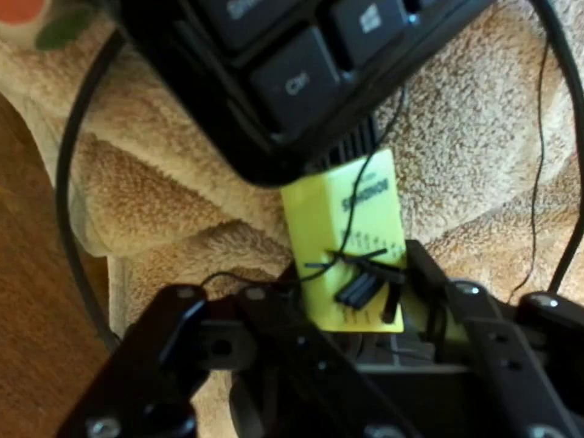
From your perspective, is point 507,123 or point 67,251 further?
point 507,123

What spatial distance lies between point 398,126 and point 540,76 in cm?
9.1

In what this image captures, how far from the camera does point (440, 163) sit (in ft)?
0.728

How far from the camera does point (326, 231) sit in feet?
0.481

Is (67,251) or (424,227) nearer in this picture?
(67,251)

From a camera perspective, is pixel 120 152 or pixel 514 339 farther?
pixel 120 152

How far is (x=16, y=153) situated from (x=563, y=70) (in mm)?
263

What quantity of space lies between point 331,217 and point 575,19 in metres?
0.186

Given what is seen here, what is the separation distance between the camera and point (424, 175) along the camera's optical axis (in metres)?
0.220

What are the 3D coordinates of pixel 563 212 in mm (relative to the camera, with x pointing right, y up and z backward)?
(179, 4, -303)

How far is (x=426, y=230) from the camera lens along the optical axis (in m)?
0.236

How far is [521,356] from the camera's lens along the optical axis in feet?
0.304

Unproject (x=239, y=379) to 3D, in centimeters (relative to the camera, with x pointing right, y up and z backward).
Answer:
(-1.4, -4.4, -12.2)

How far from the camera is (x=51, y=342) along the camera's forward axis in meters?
0.198

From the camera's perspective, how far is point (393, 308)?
152 mm

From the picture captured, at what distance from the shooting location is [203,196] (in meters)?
0.174

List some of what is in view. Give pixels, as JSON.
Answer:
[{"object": "keyboard", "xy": [294, 86]}]

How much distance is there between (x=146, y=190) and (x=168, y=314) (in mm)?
75
